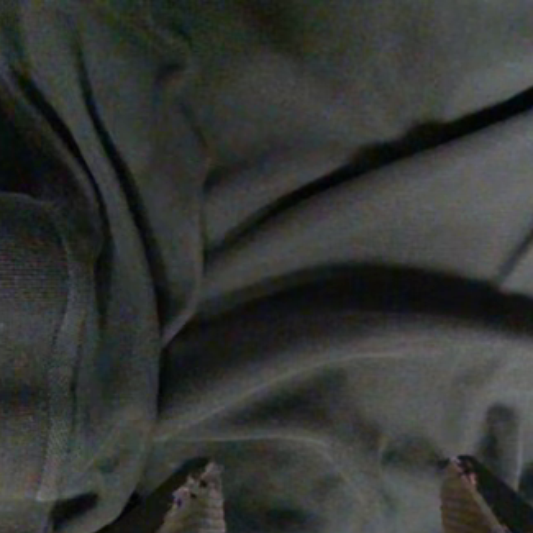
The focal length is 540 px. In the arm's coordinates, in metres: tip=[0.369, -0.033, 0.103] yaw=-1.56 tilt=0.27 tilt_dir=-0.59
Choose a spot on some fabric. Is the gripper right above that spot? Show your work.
Fabric: at (455, 227)
Where the gripper would land: (285, 320)
Gap right in the image ≈ 0.065 m
Gap up in the image ≈ 0.033 m
Image right, in the arm's axes = (cos(yaw), sin(yaw)) = (cos(-1.56), sin(-1.56)) = (0.011, -1.000)
Image up, in the arm's axes = (-sin(yaw), cos(yaw)) = (1.000, 0.011)
Move = gap right × image right + gap up × image up = 0.065 × (0.011, -1.000) + 0.033 × (1.000, 0.011) = (0.034, -0.065) m
New position = tip + move = (0.369, -0.033) + (0.034, -0.065) = (0.403, -0.098) m
Length of the move = √(0.034² + (-0.065)²) = 0.073 m
Lined up (within 0.02 m)? 0.073 ≥ 0.02, so no
